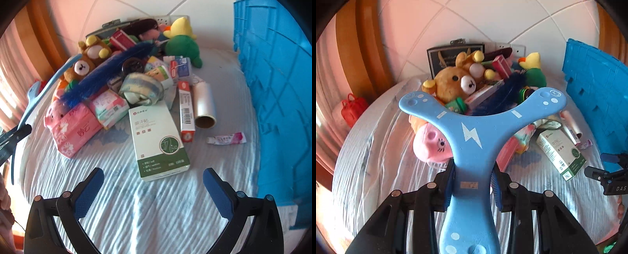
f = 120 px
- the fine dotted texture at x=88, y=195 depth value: 7.3 centimetres
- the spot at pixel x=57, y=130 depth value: 21.6 centimetres
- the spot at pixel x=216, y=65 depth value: 35.5 centimetres
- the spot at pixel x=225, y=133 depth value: 21.2 centimetres
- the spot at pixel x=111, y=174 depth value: 20.0 centimetres
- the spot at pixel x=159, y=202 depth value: 16.7 centimetres
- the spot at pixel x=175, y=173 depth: 18.1 centimetres
